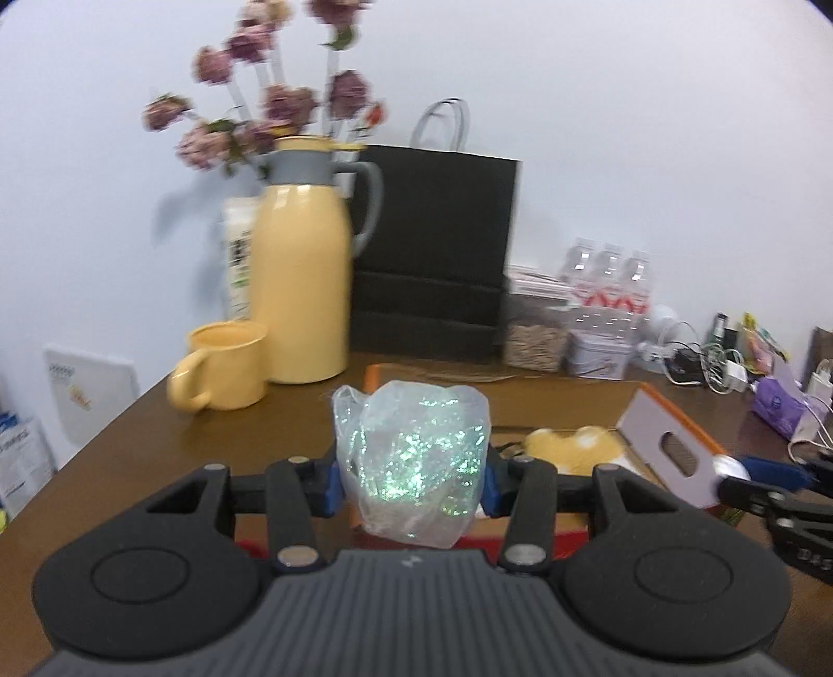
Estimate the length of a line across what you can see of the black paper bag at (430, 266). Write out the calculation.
Real span ≈ 32.4 cm
Endpoints: (423, 357), (439, 151)
Span in pixels = √((439 − 423)² + (357 − 151)²) = 207 px
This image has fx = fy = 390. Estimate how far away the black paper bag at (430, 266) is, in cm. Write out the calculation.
Depth = focal length × real span ÷ span in pixels = 390 × 32.4 ÷ 207 = 61.0 cm
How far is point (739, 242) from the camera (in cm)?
63.6
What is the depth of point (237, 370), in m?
0.40
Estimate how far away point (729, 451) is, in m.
0.40
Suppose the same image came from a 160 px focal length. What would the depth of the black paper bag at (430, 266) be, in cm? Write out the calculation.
Depth = focal length × real span ÷ span in pixels = 160 × 32.4 ÷ 207 = 25.0 cm
